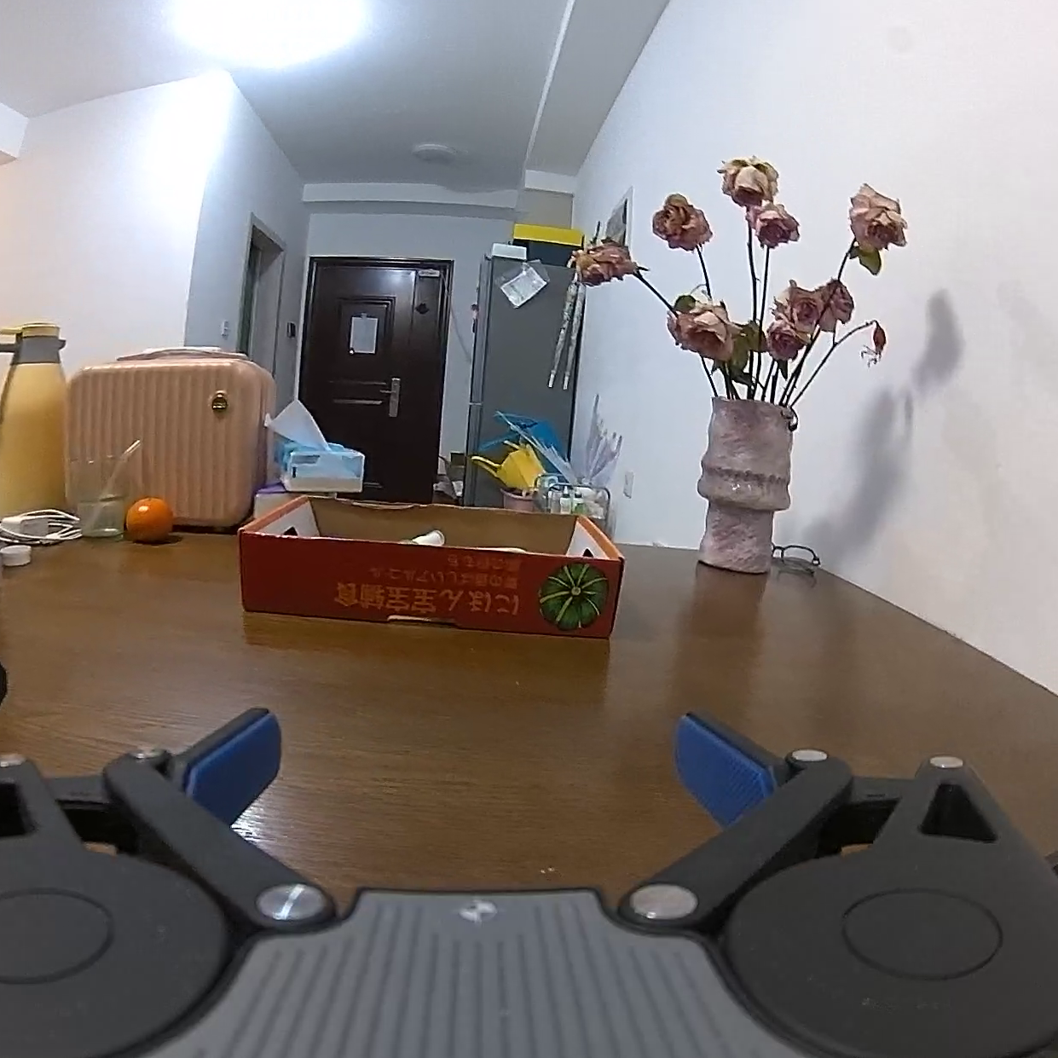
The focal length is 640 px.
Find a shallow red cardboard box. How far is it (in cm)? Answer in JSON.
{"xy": [428, 579], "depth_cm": 50.9}
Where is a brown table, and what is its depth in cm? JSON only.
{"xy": [479, 685], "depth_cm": 42.1}
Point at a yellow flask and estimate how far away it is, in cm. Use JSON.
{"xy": [23, 421], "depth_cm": 73.9}
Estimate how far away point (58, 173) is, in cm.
234.0
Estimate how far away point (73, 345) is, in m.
2.573
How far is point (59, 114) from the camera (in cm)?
224.6
